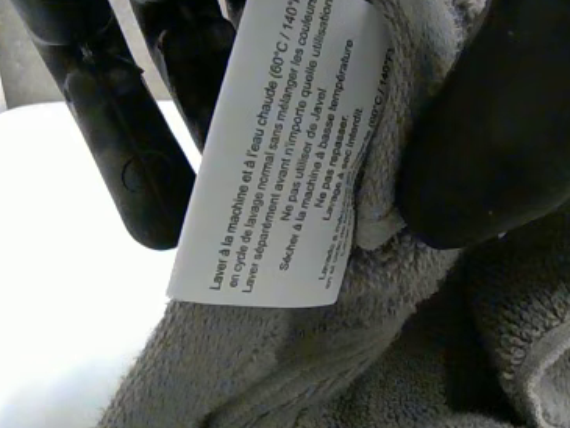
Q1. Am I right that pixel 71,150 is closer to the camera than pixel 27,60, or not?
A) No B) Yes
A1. B

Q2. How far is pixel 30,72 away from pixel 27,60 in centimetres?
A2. 1.2 centimetres.

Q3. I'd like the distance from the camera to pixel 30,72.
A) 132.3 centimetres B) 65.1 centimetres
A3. B

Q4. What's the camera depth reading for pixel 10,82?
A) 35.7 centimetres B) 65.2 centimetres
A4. B

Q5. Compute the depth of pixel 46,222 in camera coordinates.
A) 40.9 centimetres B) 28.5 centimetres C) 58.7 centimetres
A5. A

